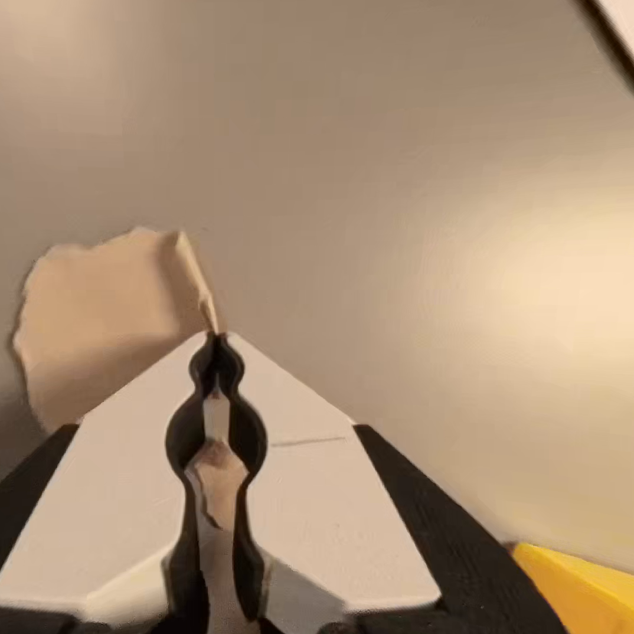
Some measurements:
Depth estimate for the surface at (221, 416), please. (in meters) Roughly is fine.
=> It's roughly 0.16 meters from the lens.
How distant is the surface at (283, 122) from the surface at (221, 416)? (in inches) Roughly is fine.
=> approx 4 inches
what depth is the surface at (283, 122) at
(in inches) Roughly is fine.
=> The camera is 6 inches from the surface at (283, 122).
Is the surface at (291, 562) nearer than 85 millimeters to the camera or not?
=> yes
